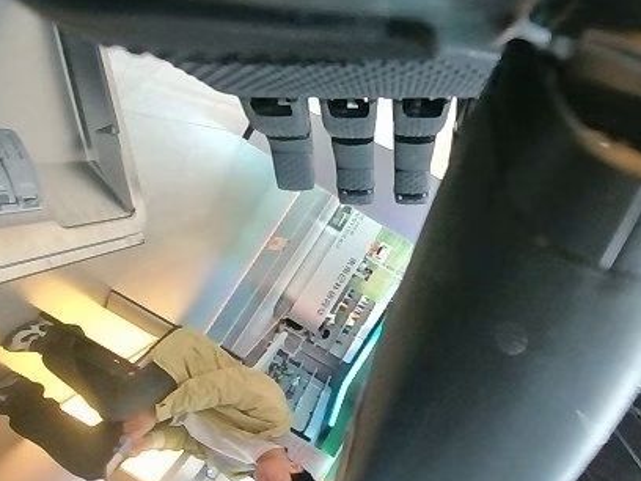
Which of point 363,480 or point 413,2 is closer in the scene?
point 413,2

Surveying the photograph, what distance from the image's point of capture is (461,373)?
6.3 cm

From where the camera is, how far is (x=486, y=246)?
2.24 inches

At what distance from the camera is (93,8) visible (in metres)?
0.069

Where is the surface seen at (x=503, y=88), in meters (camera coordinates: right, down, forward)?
(0.023, -0.019, 0.057)

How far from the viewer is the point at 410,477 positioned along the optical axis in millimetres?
76

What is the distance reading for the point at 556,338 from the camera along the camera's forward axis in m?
0.057

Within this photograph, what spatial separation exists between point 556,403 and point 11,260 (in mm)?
663

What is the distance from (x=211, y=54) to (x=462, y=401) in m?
0.068

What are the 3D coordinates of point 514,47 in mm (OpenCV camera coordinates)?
(25, -25, 59)

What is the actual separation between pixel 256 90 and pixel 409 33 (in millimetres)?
45

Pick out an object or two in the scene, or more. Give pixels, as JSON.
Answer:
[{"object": "beige jacket", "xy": [203, 409]}]

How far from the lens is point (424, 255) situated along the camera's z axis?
0.068m

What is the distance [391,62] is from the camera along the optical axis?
0.077m

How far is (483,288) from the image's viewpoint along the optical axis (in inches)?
2.29

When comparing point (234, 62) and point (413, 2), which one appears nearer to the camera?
point (413, 2)

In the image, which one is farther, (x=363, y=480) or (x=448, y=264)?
(x=363, y=480)
